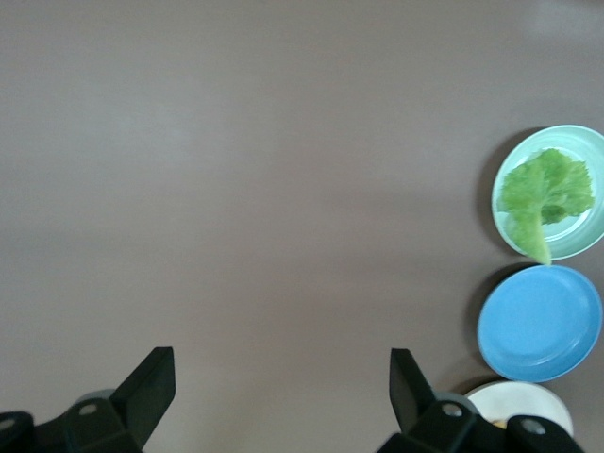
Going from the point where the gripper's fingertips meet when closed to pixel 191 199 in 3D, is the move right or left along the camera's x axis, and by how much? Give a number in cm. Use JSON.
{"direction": "left", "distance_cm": 15.7}

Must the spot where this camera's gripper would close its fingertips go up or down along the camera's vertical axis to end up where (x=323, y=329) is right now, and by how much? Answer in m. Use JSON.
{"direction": "down", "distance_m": 0.096}

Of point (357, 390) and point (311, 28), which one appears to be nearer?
point (311, 28)

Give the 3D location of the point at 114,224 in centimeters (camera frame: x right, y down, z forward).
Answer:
(-28.2, -1.0, 53.9)

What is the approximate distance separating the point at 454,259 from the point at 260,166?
33.2 cm

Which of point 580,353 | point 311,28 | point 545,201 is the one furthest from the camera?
point 580,353

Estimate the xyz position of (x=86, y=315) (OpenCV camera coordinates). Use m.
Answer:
(-0.339, 0.132, 0.564)

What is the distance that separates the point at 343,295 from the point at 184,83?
389 mm

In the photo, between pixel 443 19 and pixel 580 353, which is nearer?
pixel 443 19

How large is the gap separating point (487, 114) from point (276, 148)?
313 mm

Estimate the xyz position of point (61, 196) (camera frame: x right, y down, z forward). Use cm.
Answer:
(-35.4, -4.9, 52.8)

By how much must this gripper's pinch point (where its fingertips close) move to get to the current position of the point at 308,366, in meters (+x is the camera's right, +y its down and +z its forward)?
(0.016, 0.160, 0.431)

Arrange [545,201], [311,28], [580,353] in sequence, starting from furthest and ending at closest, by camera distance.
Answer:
1. [580,353]
2. [545,201]
3. [311,28]

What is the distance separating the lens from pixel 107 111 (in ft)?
1.67

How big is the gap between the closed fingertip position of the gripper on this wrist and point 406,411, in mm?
60

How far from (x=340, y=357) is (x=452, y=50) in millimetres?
492

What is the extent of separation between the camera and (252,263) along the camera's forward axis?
0.56 metres

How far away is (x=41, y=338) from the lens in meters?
0.57

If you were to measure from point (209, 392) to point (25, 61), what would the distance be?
552mm

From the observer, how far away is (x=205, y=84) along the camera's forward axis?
0.51 metres

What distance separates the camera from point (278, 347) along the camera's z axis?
587mm

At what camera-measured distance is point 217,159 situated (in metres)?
0.53

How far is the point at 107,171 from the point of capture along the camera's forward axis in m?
0.52

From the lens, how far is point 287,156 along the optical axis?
53.1 cm

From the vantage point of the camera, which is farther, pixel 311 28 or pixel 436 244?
pixel 436 244

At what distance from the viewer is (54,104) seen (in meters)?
0.50

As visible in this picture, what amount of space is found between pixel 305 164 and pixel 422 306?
29.1cm
